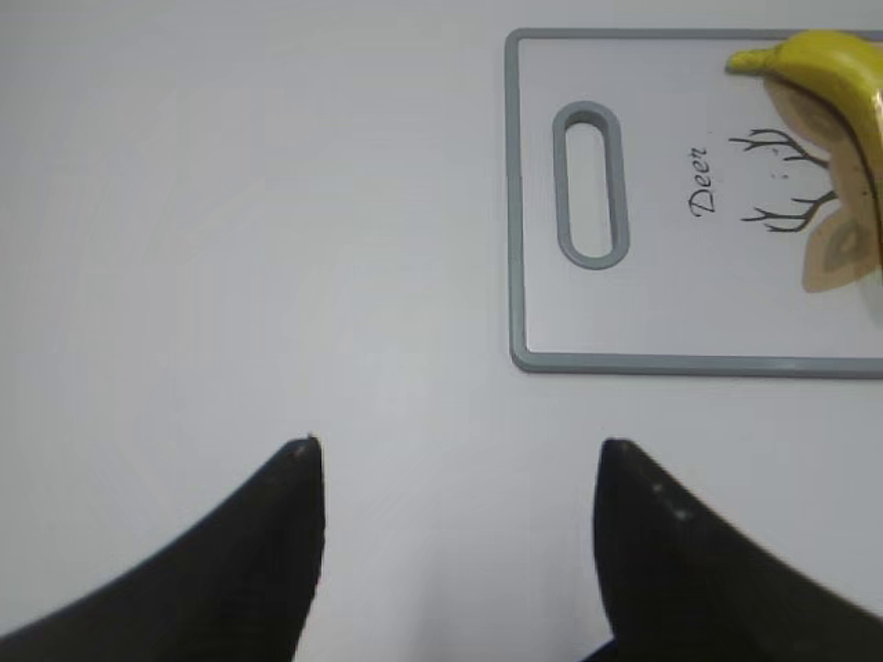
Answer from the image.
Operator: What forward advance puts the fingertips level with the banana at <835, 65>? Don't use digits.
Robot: thirty-two centimetres
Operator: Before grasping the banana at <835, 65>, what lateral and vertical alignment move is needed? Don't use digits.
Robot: right twenty-two centimetres; up seven centimetres
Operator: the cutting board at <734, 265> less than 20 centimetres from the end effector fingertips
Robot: no
